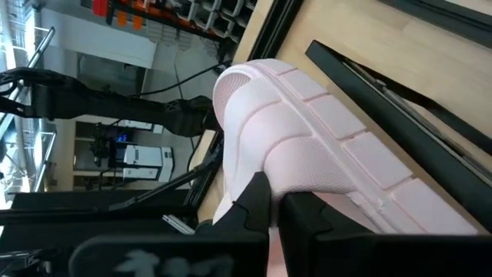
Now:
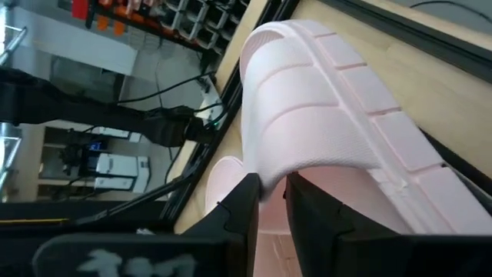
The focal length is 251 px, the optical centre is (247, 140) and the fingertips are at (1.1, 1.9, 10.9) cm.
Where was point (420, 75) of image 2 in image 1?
[436, 54]
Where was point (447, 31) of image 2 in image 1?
[467, 5]
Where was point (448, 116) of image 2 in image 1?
[461, 92]
